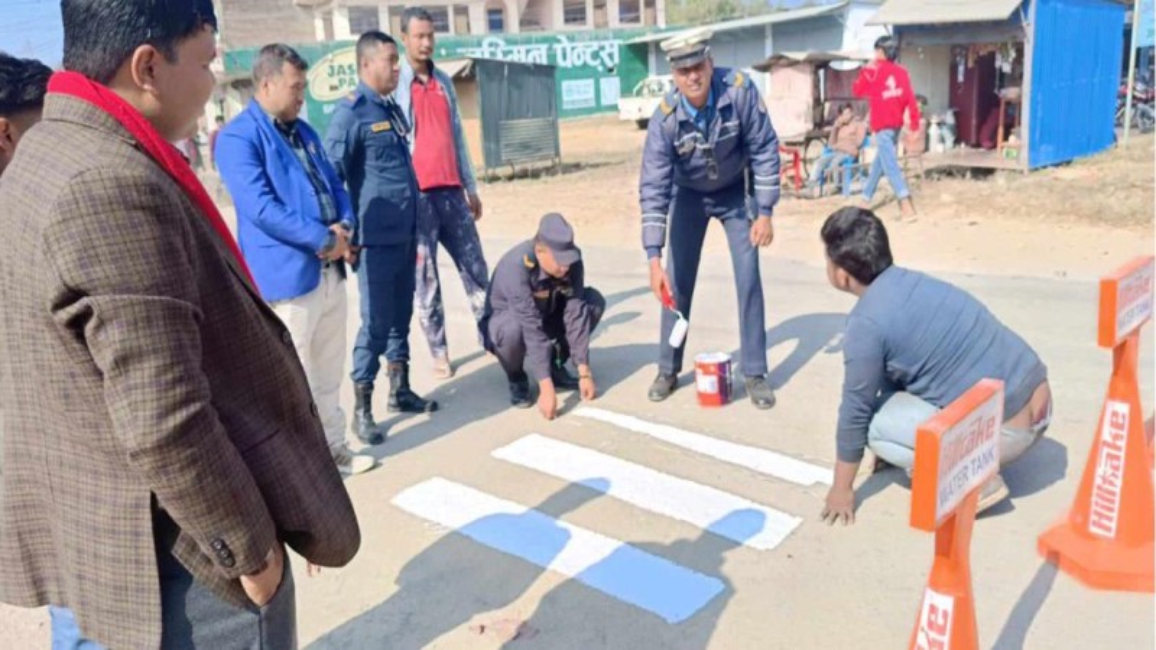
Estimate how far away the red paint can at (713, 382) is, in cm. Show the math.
Edge pixels: (713, 352), (713, 407)
True size ≈ 29.8 cm
Size in pixels = 407 - 352 = 55 px
Focal length ≈ 950 px
Distance = focal length × true size / size in pixels = 950 × 29.8 / 55 = 514.7 cm
